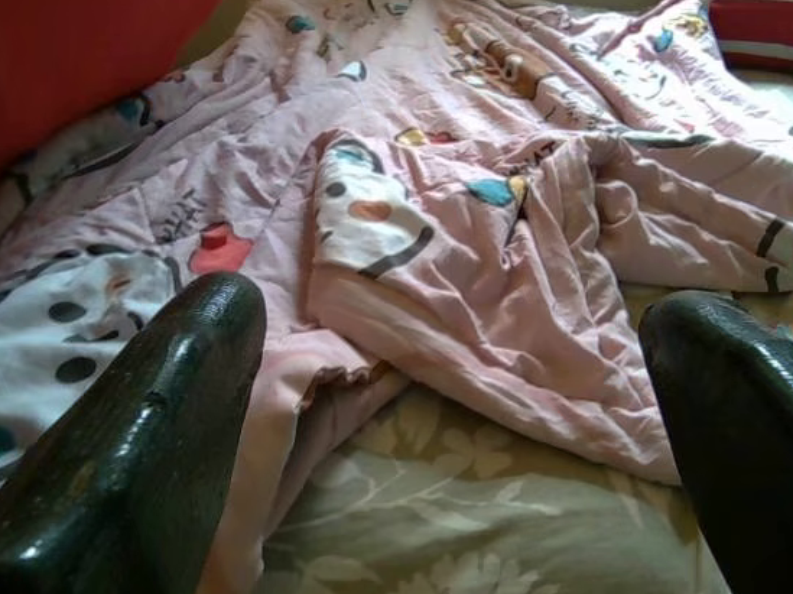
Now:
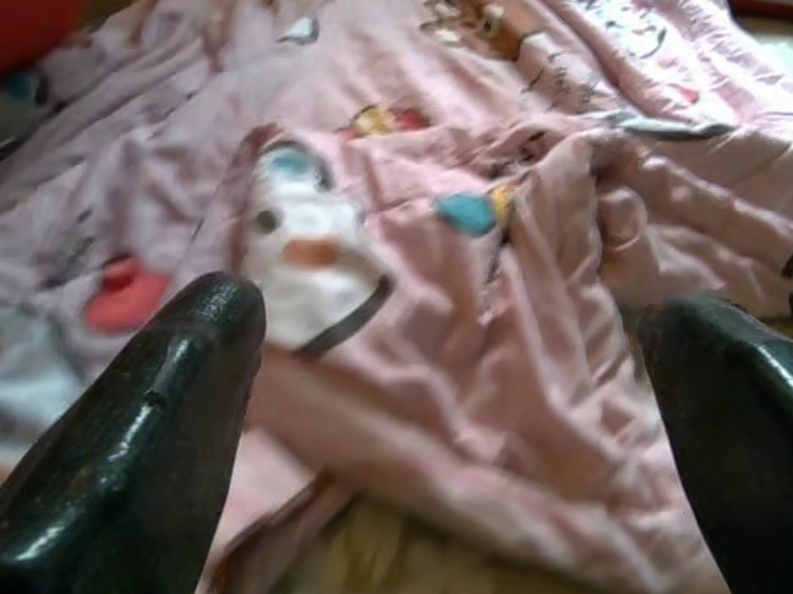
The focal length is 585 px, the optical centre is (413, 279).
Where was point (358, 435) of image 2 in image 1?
[407, 333]
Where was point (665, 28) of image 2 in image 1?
[666, 75]
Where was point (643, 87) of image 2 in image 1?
[643, 118]
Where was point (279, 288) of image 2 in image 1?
[345, 231]
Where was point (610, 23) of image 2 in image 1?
[617, 72]
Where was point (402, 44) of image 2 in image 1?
[436, 85]
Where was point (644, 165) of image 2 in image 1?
[637, 163]
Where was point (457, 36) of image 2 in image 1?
[482, 81]
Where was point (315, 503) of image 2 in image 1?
[373, 385]
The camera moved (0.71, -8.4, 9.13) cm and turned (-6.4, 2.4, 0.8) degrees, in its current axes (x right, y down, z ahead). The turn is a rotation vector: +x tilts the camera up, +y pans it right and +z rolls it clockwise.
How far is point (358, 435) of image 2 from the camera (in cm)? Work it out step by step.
Match in image 1: (407, 333)
Lens distortion: small
Corrected for the turn = (407, 333) rotated by (6.4, -2.4, -0.8) degrees = (383, 268)
Shift in y = 268 - 435 = -167 px
Pixels from centre = 268 - 279 = -11 px
Depth = (focal length * move down - pixels from centre * move ahead) / shift = (585 * (-8.4) - (-11) * 9.13) / (-167) = (-4914 - (-100.43)) / (-167) = -4813.57 / (-167) = 28.8 cm
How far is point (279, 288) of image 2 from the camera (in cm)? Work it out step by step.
Match in image 1: (345, 231)
Lens distortion: small
Corrected for the turn = (345, 231) rotated by (6.4, -2.4, -0.8) degrees = (318, 165)
Shift in y = 165 - 288 = -123 px
Pixels from centre = 165 - 279 = -114 px
Depth = (focal length * move down - pixels from centre * move ahead) / shift = (585 * (-8.4) - (-114) * 9.13) / (-123) = (-4914 - (-1040.82)) / (-123) = -3873.18 / (-123) = 31.5 cm
